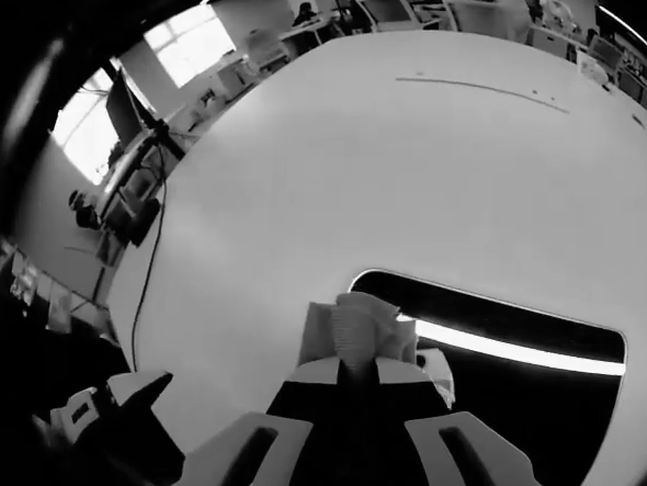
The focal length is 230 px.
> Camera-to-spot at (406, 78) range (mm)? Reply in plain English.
Roughly 296 millimeters.
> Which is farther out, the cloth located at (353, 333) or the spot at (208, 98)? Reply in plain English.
My answer is the spot at (208, 98).
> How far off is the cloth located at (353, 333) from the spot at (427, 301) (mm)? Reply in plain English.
Straight line: 54 millimeters.
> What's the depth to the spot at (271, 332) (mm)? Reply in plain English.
Somewhere near 160 millimeters.
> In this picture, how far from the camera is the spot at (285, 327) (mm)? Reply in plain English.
Around 157 millimeters.
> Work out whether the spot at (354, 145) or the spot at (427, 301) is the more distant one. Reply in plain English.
The spot at (354, 145).
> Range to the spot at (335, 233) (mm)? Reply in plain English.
Approximately 182 millimeters.
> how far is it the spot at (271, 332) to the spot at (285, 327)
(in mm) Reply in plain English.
approx 13 millimeters
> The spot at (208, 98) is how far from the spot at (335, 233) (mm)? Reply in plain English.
Around 5260 millimeters.
